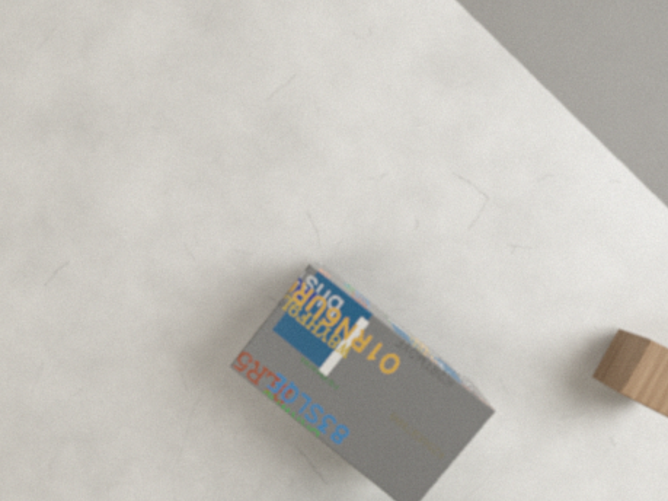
[request] which is nearer, the spot at pixel (99, 211) or the block at (646, 373)
[A] the spot at pixel (99, 211) [B] the block at (646, 373)
[reply] B
[request] From where the camera sits, does the box at (364, 385) lie nearer than the spot at pixel (467, 112)?
[A] Yes [B] No
[reply] A
[request] dist the spot at pixel (584, 439) to the block at (646, 373)?
[A] 4.2 centimetres [B] 6.1 centimetres
[reply] B
[request] Range to the spot at pixel (584, 439)?
[A] 5.8 centimetres [B] 17.3 centimetres [C] 29.7 centimetres [D] 10.1 centimetres
[reply] C
[request] How far from the camera would you say the spot at pixel (235, 482) is?
[A] 55.6 centimetres [B] 100.1 centimetres [C] 30.9 centimetres
[reply] C
[request] Please tell me the depth of the spot at pixel (296, 69) as seen from the camera.
[A] 30.3 centimetres [B] 71.1 centimetres [C] 46.4 centimetres
[reply] A
[request] What depth does the camera see the spot at pixel (479, 61) at?
[A] 29.7 centimetres [B] 50.0 centimetres [C] 10.4 centimetres [D] 17.6 centimetres
[reply] A
